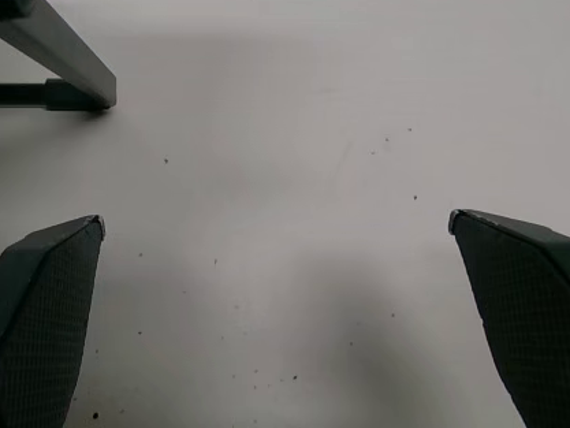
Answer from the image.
1. From the camera's point of view, is the spot at pixel (526, 296) more than 50 millimetres away? (Y/N)
Y
2. Give me the range from the camera to the spot at pixel (41, 417). I need it in millimetres.
70 millimetres
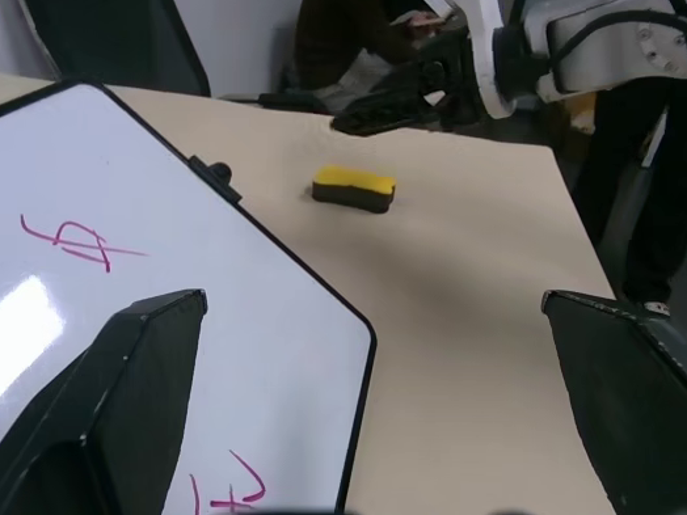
3. From the camera's point of view, is the spot at pixel (222, 477) more than 300 millimetres away? (Y/N)
N
4. Give me the range from the camera to the spot at pixel (291, 228). I need it in millimetres.
396 millimetres
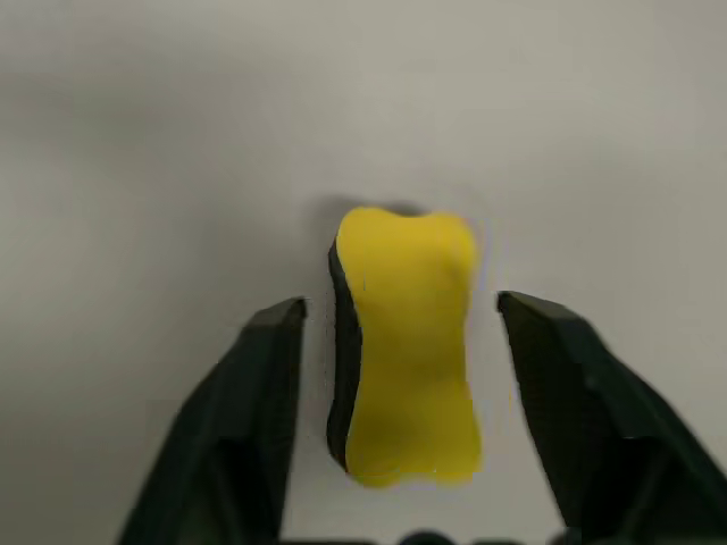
5. From the camera's point of view, is the spot at pixel (448, 408) more than 83 millimetres away? (Y/N)
Y
6. Give me the range from the camera to the spot at pixel (226, 447). I need it in millimetres.
63 millimetres
